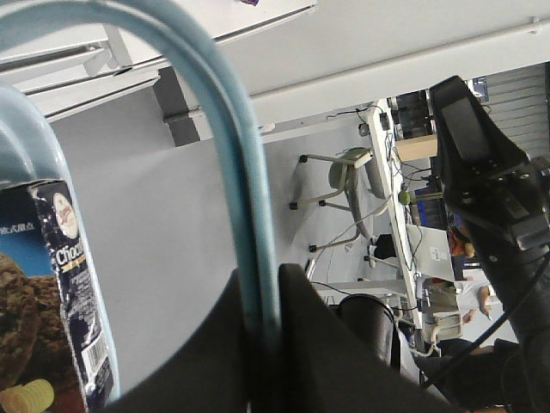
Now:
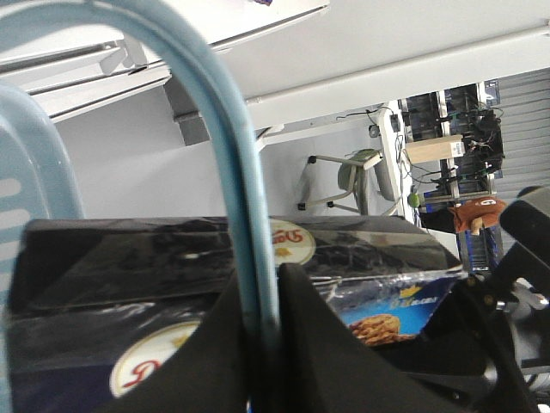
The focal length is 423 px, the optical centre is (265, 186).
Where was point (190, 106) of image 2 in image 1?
[180, 106]
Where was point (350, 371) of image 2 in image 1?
on the gripper
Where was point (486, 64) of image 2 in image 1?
[473, 61]
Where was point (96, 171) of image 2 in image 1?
[85, 173]
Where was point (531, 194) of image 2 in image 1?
moved
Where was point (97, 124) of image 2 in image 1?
[85, 126]
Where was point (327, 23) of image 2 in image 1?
[316, 23]
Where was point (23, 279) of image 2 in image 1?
moved
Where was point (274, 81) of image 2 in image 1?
[263, 81]
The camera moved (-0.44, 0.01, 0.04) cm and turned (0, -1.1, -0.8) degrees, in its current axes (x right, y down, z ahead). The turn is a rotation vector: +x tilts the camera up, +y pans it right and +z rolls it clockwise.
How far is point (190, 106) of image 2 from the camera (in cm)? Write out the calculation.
Same point in image 1: (180, 106)
Lens distortion: small
With the camera's turn undone = (180, 106) rotated by (0, 1.1, 0.8) degrees = (190, 105)
Shift in y = 105 - 106 = -1 px, too small to triangulate
Depth: about 162.6 cm
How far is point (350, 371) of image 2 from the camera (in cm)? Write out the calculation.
Same point in image 1: it moves with the camera, so can't triangulate
Depth: about 6.8 cm
